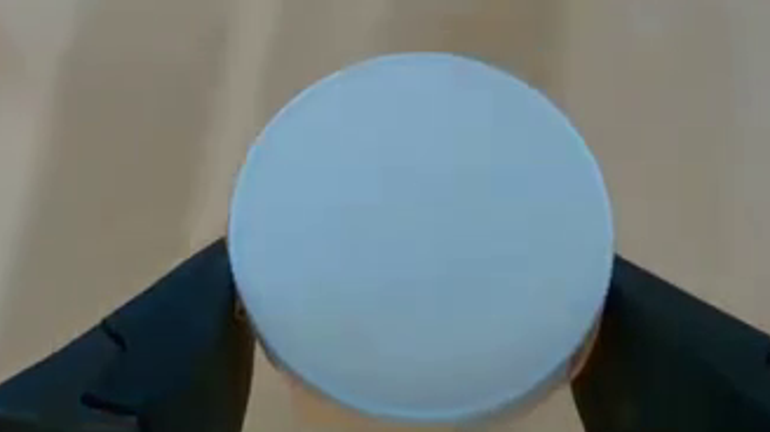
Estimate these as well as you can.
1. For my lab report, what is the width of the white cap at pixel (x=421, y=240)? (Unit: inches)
Edge to edge, the white cap at pixel (x=421, y=240) spans 1.7 inches.
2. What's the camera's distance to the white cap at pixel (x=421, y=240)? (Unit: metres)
From where the picture was taken, the white cap at pixel (x=421, y=240) is about 0.088 metres away.
